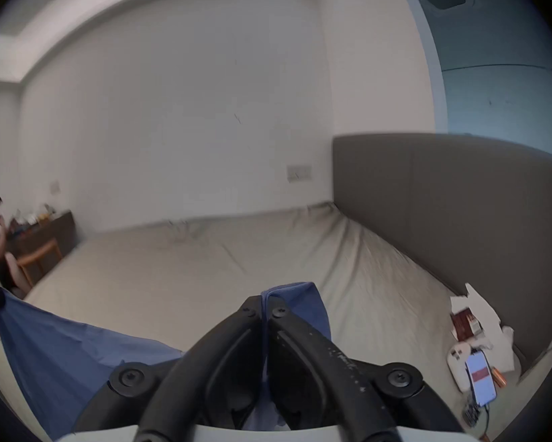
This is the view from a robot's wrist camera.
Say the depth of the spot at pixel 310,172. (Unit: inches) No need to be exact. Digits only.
52

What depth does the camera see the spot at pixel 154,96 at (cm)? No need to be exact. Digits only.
93

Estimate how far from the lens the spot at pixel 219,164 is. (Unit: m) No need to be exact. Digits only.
1.19

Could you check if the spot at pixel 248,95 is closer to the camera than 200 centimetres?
yes

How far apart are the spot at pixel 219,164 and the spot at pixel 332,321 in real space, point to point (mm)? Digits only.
1113

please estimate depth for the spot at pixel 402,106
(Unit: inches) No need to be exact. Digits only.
24

